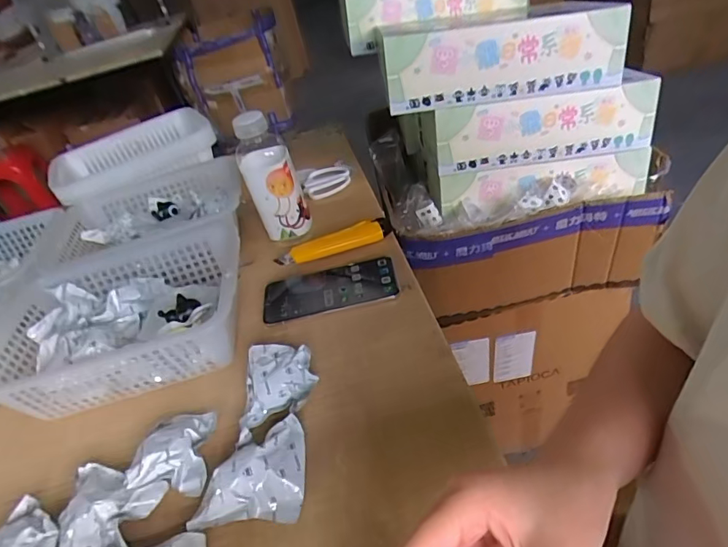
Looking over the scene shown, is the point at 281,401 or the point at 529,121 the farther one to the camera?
the point at 529,121

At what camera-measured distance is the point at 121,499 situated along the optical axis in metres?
0.395

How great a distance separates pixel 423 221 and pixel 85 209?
53.2 centimetres

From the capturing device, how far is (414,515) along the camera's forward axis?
0.359 meters

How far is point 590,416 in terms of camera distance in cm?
28.1

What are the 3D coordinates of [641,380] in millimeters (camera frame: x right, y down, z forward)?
(188, 72, 310)

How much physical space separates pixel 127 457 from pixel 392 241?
1.251 ft

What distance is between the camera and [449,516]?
217 mm

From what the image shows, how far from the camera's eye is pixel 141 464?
410mm

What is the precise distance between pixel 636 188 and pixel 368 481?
0.588 metres

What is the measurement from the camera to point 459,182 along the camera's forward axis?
67.5 centimetres

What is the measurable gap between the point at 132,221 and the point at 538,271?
629 mm

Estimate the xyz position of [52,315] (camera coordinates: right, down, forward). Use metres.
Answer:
(-0.353, 0.047, 0.547)

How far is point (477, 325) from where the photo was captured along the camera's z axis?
82.4 centimetres

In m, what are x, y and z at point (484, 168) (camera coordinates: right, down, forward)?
(0.176, -0.153, 0.666)

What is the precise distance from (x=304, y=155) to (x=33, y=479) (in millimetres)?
734

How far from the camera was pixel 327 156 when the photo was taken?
1.033m

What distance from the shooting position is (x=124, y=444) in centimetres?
47.8

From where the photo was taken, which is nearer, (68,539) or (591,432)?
(591,432)

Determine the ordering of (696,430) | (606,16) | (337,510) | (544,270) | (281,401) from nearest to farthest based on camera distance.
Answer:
(696,430) < (337,510) < (281,401) < (606,16) < (544,270)

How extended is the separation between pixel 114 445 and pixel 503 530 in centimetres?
41.0

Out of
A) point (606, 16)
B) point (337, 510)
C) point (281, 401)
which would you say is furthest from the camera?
point (606, 16)

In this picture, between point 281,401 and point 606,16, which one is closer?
point 281,401
